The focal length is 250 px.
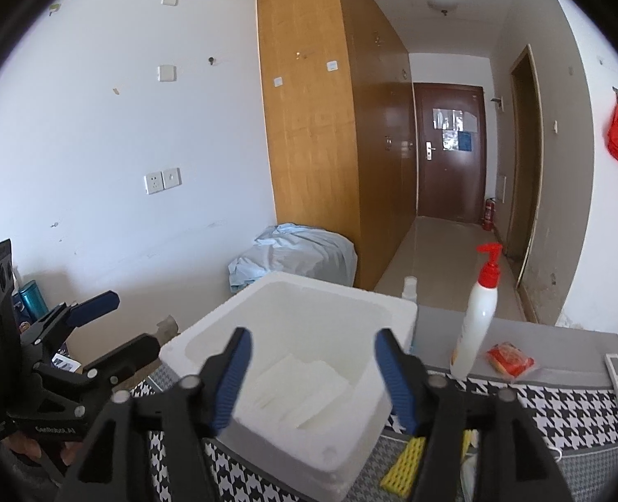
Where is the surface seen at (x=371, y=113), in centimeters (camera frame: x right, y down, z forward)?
(38.7, -87.7, 138.8)

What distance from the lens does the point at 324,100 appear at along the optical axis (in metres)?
1.205

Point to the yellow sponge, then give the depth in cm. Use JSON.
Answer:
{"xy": [404, 464], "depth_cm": 18.2}

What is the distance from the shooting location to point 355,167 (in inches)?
50.79

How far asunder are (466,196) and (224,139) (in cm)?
329.2

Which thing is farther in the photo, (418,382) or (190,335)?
(190,335)

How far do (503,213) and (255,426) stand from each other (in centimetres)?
328.4

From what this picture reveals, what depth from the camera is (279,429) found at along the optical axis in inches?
4.69

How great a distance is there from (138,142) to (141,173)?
14.1cm

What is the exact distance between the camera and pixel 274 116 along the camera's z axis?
4.567 ft

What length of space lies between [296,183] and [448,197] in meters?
2.729

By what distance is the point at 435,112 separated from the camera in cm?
282.7

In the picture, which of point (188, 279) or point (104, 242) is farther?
point (188, 279)

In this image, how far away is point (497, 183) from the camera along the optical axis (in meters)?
2.611

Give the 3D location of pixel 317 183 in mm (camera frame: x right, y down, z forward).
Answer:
(46, -399, 1441)

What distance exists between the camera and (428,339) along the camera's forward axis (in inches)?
14.71

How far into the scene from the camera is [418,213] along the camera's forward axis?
3553 mm

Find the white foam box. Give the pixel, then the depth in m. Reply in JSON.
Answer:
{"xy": [370, 312], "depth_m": 0.240}

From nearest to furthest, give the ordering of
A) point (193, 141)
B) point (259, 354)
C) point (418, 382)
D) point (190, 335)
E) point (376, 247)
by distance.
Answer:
point (418, 382) → point (190, 335) → point (259, 354) → point (193, 141) → point (376, 247)
